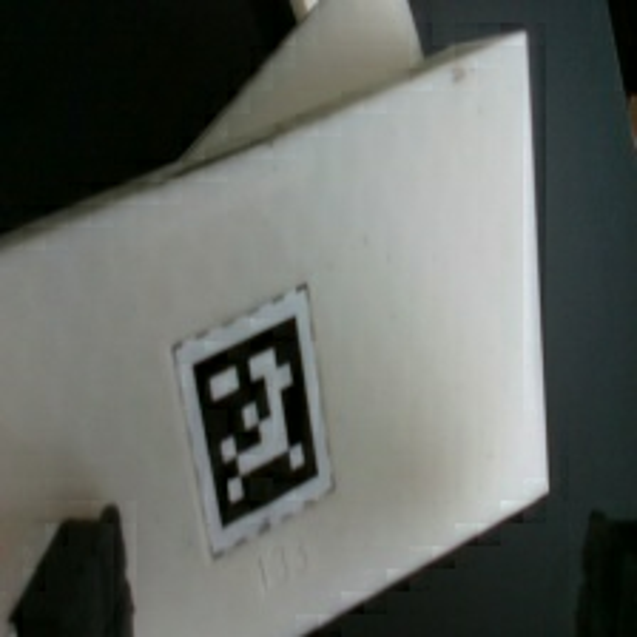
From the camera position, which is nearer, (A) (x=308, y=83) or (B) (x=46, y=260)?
(B) (x=46, y=260)

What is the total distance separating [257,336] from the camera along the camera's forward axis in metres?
0.08

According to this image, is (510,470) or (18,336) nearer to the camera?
(18,336)

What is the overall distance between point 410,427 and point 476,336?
1.7 cm

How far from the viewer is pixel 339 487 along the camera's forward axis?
0.09m

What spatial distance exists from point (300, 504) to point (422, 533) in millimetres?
26

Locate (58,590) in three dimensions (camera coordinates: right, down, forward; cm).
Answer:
(-3.6, 2.1, 6.1)

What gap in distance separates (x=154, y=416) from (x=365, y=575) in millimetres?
46

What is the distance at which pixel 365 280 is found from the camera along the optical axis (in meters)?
0.09

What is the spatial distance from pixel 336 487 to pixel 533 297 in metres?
0.05

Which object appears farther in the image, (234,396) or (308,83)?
(308,83)

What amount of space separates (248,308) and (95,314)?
1.02 inches

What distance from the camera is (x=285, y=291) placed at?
0.08 metres

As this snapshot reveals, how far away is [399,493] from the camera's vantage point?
0.09m

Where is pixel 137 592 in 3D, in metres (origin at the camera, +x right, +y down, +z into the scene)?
(-0.035, 0.029, 0.084)

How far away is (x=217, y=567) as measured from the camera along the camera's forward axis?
0.285 ft

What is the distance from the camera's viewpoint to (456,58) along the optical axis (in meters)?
0.09

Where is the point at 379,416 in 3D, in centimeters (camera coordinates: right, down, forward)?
(1.1, 1.2, 9.0)

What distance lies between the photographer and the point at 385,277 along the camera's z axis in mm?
86

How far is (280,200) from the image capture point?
0.08 metres
